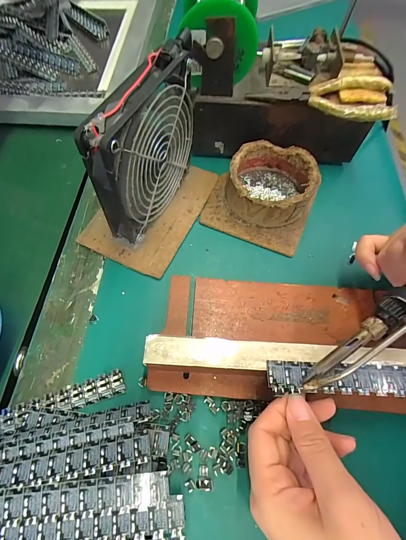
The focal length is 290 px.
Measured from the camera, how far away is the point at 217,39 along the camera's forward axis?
24.4 cm

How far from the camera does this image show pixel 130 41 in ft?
1.333

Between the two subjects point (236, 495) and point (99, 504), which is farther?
point (236, 495)

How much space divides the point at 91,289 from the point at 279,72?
29.0cm

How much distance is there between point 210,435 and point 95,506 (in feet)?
0.282

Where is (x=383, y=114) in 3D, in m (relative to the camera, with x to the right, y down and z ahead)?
(0.161, -0.140, 0.280)

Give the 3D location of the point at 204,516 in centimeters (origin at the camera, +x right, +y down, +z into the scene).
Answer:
(0.0, 16.5, 19.2)

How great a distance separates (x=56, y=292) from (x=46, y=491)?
0.508 ft

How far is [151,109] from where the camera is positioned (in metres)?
0.206

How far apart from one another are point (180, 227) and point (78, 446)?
0.205 m

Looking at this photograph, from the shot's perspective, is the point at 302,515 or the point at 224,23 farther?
the point at 224,23

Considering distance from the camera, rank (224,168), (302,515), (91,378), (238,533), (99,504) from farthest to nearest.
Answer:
(224,168) > (91,378) > (238,533) > (99,504) > (302,515)

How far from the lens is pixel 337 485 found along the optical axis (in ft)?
0.495

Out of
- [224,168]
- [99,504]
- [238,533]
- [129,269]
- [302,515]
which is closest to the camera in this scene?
[302,515]

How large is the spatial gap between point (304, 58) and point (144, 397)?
0.352 metres

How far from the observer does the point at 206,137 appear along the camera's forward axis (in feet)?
1.063

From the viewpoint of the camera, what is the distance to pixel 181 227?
0.980 feet

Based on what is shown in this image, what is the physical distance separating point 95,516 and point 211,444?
0.279ft

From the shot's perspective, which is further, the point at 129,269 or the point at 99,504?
the point at 129,269

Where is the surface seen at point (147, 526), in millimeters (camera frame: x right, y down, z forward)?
(-33, 153, 168)

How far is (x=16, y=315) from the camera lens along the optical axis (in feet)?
0.861

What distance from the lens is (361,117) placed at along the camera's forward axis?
0.922ft

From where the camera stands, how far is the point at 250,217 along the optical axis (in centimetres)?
29.2
